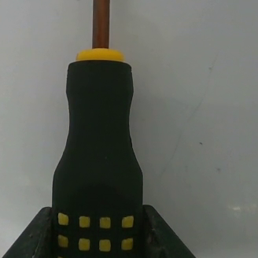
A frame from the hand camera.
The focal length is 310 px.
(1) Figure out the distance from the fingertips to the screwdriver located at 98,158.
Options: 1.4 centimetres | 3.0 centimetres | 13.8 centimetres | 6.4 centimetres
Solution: 3.0 centimetres
